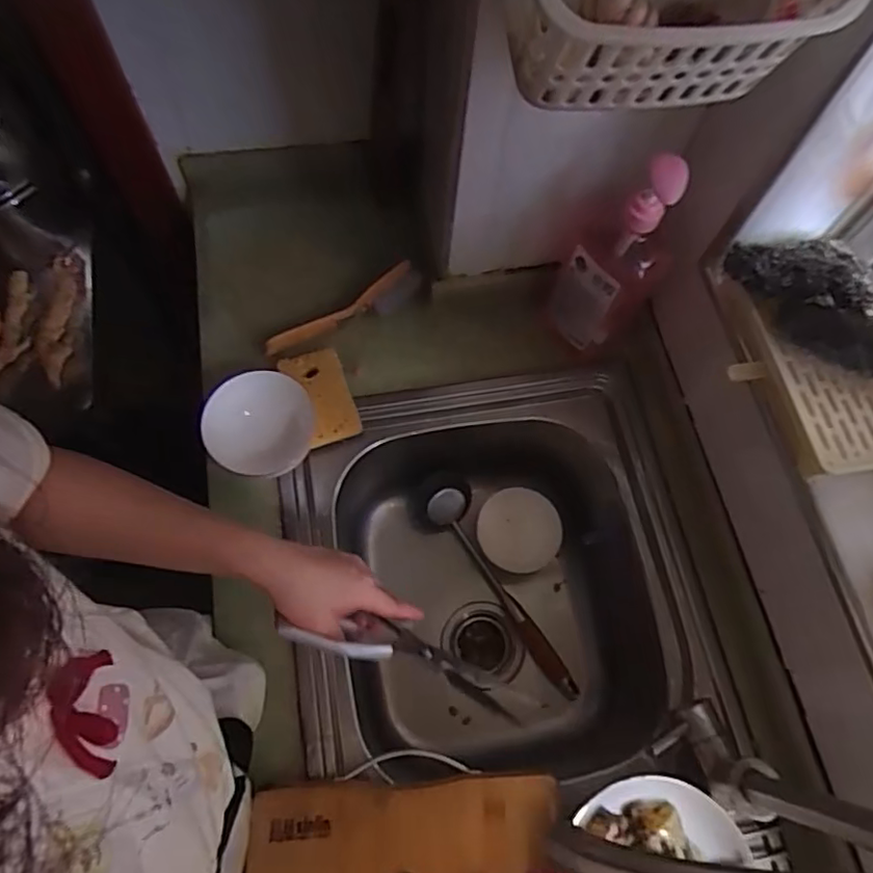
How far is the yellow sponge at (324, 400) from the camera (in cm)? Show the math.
Edge pixels: (304, 353), (336, 442)
Real span across the view ≈ 10.9 cm
Span in the image = √((336 − 304)² + (442 − 353)²) = 95 px
Focal length ≈ 620 px
Distance = focal length × real span ÷ span in the image = 620 × 10.9 ÷ 95 = 71.1 cm
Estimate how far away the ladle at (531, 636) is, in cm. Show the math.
Edge pixels: (444, 486), (568, 700)
Real span across the view ≈ 33.4 cm
Span in the image = √((568 − 444)² + (700 − 486)²) = 247 px
Distance = focal length × real span ÷ span in the image = 620 × 33.4 ÷ 247 = 83.8 cm
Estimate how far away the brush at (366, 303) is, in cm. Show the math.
Edge pixels: (267, 356), (415, 270)
Real span across the view ≈ 20.5 cm
Span in the image = √((415 − 267)² + (356 − 270)²) = 171 px
Distance = focal length × real span ÷ span in the image = 620 × 20.5 ÷ 171 = 74.3 cm
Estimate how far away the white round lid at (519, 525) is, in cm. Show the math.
Edge pixels: (519, 486), (519, 574)
Real span across the view ≈ 12.0 cm
Span in the image = 574 − 486 = 88 px
Distance = focal length × real span ÷ span in the image = 620 × 12.0 ÷ 88 = 84.5 cm
